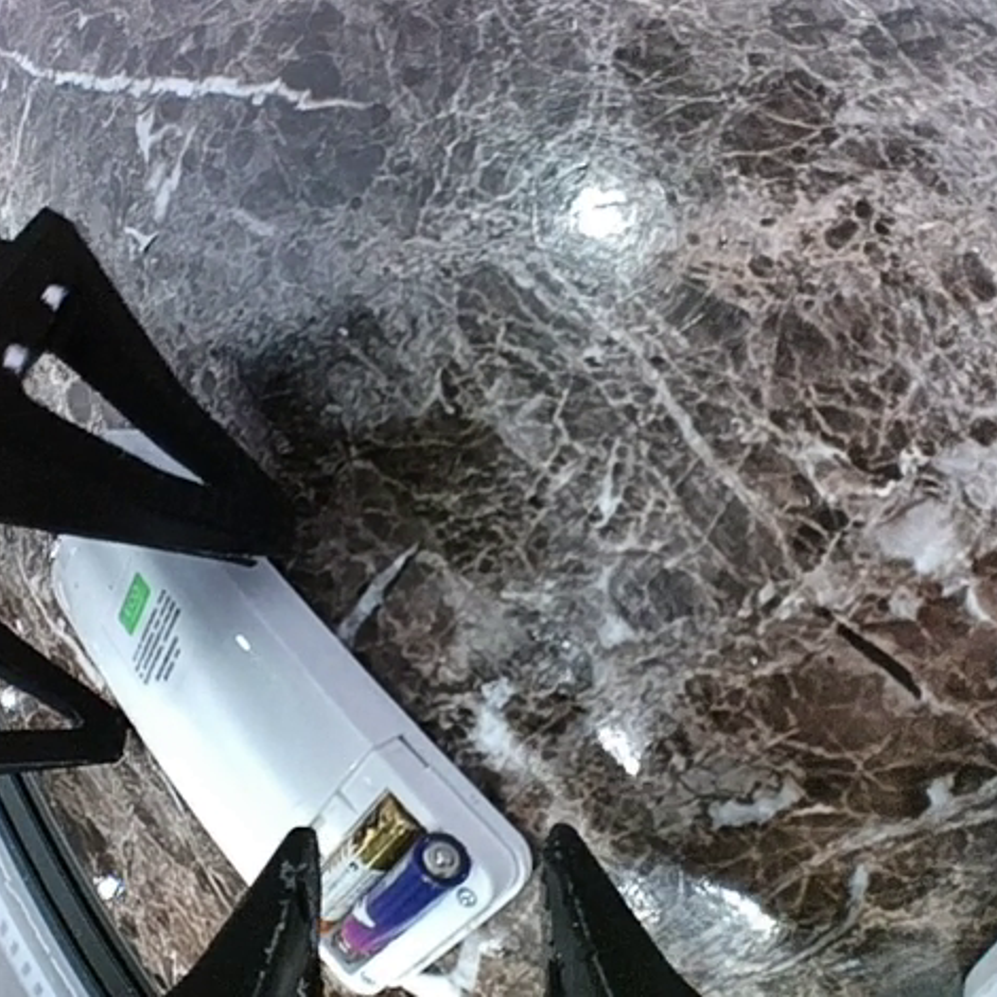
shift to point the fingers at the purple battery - right: 0 inches / down: 1 inch
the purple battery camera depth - 5 inches
